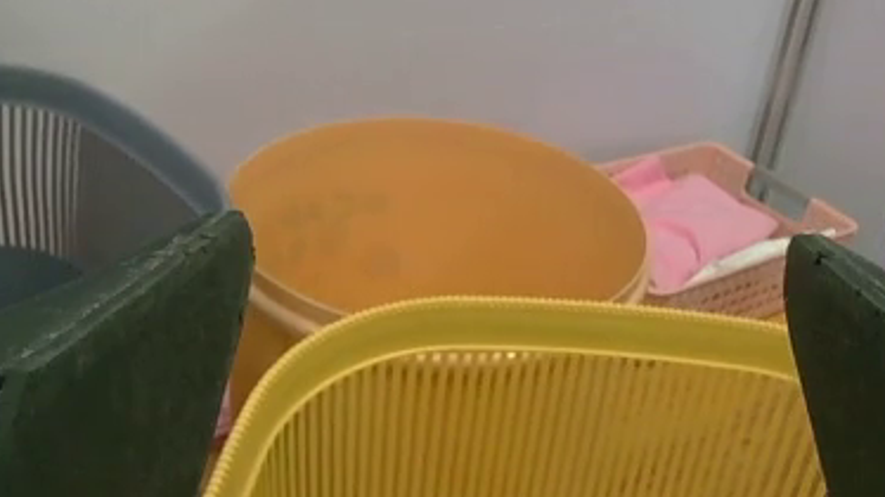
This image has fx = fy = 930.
- Is the large container at column 481, row 495 within a radius of 5 inches around the gripper fingertips?
[A] No
[B] Yes
- A
